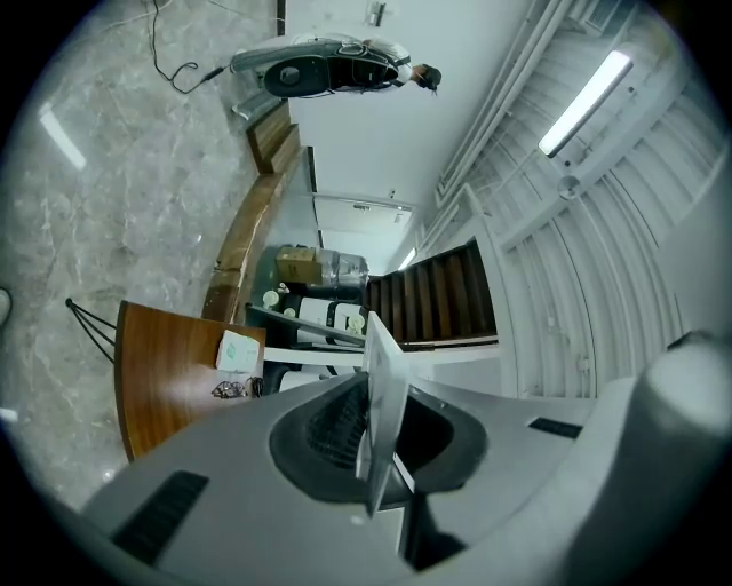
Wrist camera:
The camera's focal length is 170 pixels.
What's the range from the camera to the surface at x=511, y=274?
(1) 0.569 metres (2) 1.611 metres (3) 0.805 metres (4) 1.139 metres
2
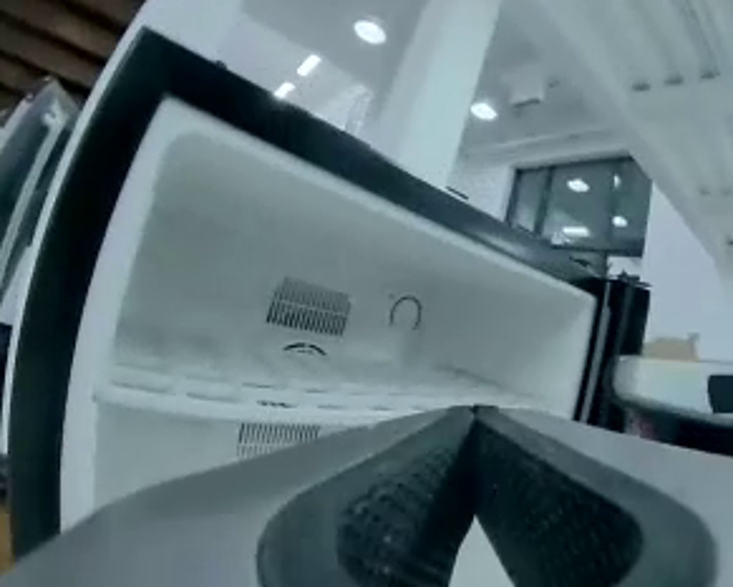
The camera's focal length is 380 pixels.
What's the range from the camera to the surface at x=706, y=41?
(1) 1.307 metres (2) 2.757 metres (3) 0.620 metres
1
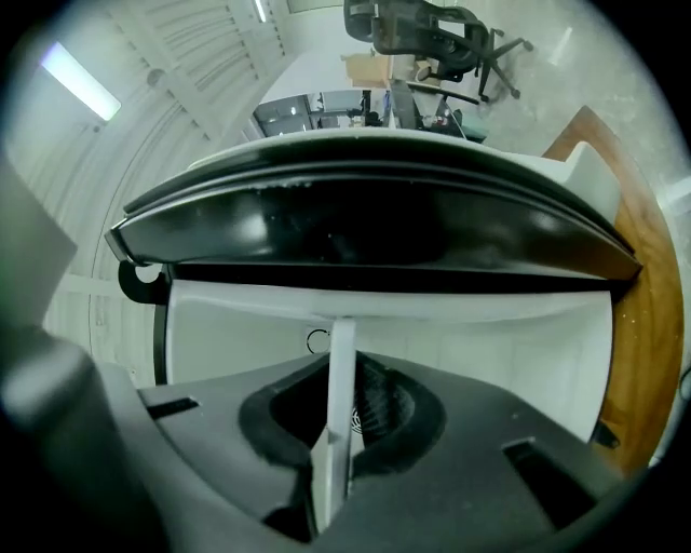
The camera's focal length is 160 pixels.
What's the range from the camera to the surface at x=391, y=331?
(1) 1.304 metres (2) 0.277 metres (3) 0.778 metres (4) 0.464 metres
2
